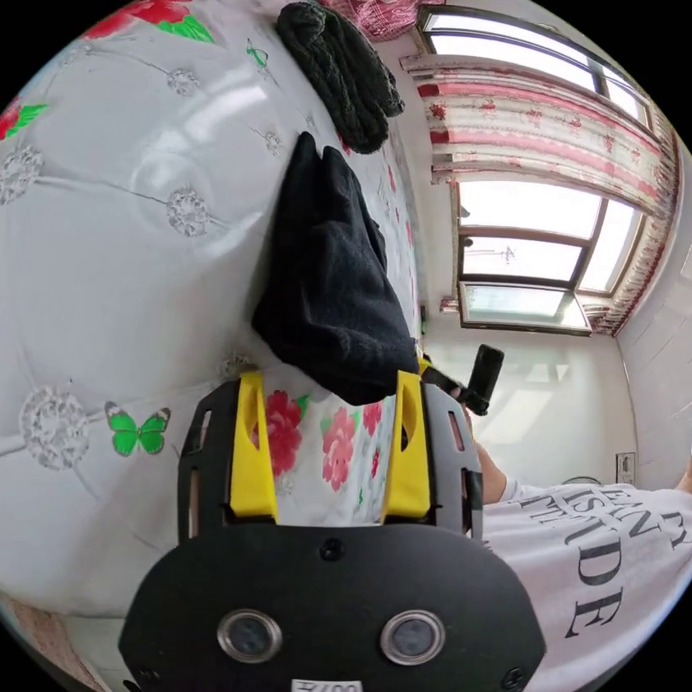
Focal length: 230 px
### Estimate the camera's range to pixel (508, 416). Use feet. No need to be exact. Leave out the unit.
9

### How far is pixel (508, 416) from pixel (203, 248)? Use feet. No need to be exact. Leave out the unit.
12

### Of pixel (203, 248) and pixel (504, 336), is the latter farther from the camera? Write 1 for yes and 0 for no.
1

